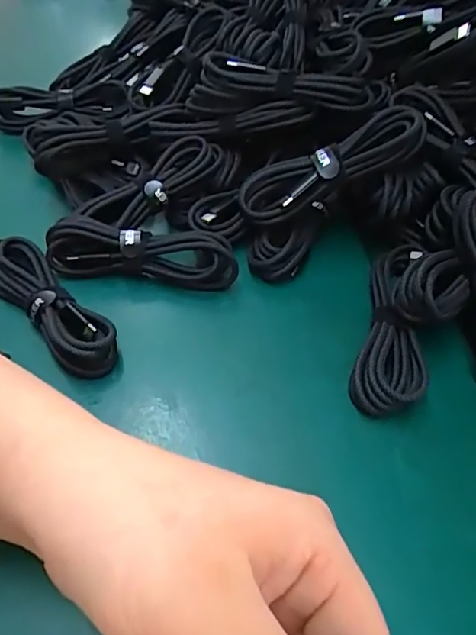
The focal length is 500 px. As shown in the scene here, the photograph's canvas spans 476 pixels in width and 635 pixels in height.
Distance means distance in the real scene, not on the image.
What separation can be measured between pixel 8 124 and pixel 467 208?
0.354m

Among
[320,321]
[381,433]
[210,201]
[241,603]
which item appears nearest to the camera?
[241,603]

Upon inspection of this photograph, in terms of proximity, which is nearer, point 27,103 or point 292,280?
point 292,280

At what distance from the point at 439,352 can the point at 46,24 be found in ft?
2.320

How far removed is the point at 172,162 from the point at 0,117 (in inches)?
7.00

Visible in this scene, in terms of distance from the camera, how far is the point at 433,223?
0.989 ft

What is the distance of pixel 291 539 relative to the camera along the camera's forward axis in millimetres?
128

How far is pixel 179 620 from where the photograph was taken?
106mm

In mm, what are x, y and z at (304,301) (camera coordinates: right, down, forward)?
(41, -10, 305)

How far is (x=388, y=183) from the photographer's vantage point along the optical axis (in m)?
0.289

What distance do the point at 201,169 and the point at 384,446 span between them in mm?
206

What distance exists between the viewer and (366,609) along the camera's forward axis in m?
0.132

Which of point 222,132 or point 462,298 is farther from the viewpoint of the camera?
point 222,132

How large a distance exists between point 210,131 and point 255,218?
8.1cm

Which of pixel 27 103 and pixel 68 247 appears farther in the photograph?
pixel 27 103

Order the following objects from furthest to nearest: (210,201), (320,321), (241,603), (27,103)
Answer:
1. (27,103)
2. (210,201)
3. (320,321)
4. (241,603)

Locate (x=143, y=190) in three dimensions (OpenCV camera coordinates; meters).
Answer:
(-0.060, -0.081, 0.316)

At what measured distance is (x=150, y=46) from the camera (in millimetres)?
427

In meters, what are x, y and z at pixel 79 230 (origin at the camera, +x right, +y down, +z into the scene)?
(-0.094, -0.052, 0.295)

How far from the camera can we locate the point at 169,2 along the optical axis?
0.439 meters

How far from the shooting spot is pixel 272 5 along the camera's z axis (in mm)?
414

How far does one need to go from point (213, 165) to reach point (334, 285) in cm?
11.5

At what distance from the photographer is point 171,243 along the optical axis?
29.4 centimetres
